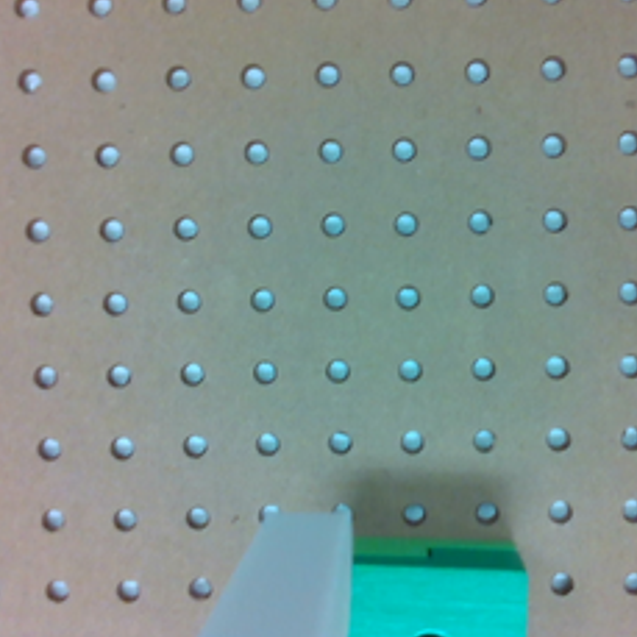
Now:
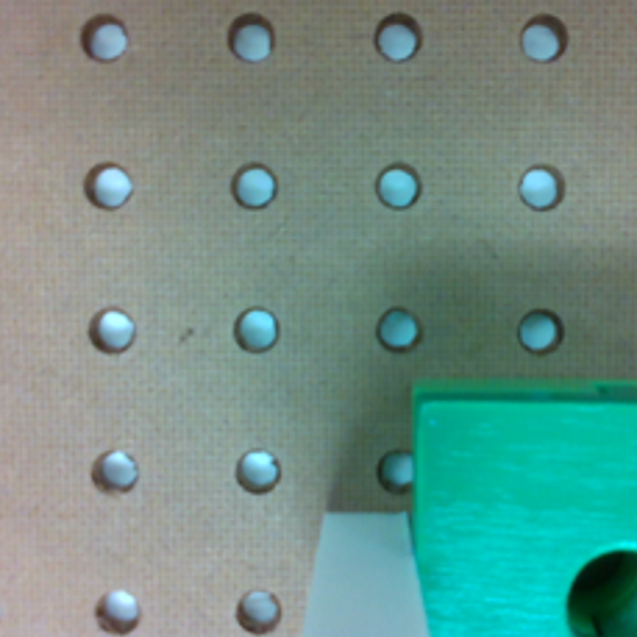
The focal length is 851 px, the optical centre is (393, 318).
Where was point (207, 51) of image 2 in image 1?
[244, 380]
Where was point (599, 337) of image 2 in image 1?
[443, 517]
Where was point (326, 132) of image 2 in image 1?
[304, 417]
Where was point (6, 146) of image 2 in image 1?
[146, 428]
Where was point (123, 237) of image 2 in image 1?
[204, 471]
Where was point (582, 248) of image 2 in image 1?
[433, 473]
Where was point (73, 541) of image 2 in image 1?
[181, 623]
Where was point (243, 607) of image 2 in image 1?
out of view
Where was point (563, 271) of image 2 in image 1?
[424, 484]
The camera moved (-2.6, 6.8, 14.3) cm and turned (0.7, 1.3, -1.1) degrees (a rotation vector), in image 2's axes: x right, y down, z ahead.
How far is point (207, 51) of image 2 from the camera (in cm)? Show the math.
In image 1: (244, 380)
Lens distortion: small
Without the rotation = (244, 380) rotated by (-0.7, -1.3, 1.1) degrees = (223, 388)
Parallax in y = 388 - 51 = 337 px
Pixels from centre = 388 - 318 = 70 px
Depth = (focal length * move down - pixels from centre * move ahead) / parallax = (851 * 6.8 - 70 * 14.3) / 337 = (5786.8 - 1001) / 337 = 4785.8 / 337 = 14.2 cm
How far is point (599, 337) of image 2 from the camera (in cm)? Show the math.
In image 1: (443, 517)
Lens distortion: small
Without the rotation = (443, 517) rotated by (-0.7, -1.3, 1.1) degrees = (420, 529)
Parallax in y = 529 - 337 = 192 px
Pixels from centre = 529 - 318 = 211 px
Depth = (focal length * move down - pixels from centre * move ahead) / parallax = (851 * 6.8 - 211 * 14.3) / 192 = (5786.8 - 3017.3) / 192 = 2769.5 / 192 = 14.4 cm
